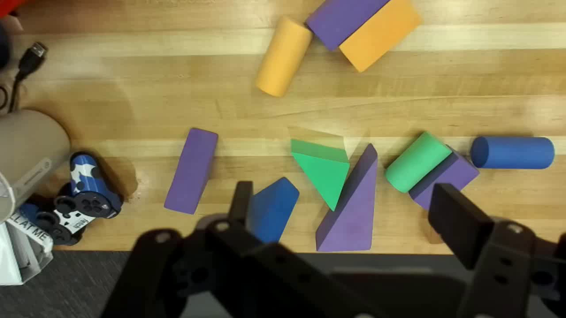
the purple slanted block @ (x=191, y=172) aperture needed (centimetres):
4.0
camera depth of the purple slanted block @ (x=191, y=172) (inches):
15.6
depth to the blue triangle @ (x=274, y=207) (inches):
16.2
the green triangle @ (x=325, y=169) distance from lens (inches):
15.5
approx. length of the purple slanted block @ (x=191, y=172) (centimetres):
10.5
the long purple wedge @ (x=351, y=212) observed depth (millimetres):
419
